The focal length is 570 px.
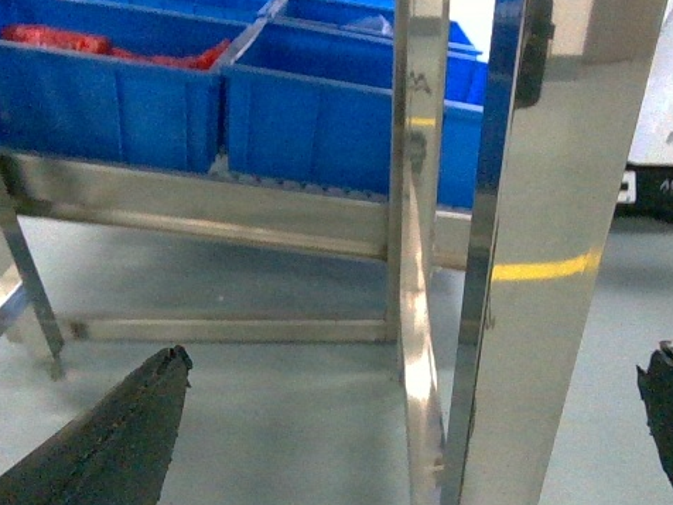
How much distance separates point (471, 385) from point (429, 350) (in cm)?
49.0

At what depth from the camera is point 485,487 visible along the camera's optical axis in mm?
248

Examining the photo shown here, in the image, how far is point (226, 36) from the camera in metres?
1.073

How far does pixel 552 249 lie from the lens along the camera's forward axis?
18.5 cm

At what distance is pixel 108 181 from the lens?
0.864 metres

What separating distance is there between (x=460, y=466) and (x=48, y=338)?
0.815 meters

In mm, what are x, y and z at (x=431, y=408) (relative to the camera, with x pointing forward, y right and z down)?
(638, 107, 175)

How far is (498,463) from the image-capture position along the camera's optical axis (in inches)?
9.49

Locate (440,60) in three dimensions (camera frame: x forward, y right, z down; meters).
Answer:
(0.651, 0.121, -0.225)

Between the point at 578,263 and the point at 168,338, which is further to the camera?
the point at 168,338

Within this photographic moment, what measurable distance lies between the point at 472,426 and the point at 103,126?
0.798m

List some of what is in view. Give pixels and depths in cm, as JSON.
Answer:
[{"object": "steel post", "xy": [529, 239], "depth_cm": 18.5}]

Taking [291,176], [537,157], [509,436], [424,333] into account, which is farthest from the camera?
[291,176]

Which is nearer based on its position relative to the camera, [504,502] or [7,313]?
[504,502]

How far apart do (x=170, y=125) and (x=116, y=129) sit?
3.28 inches

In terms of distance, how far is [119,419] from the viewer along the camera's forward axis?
83mm

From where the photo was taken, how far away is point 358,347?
38.85 inches

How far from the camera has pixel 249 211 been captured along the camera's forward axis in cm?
88.0
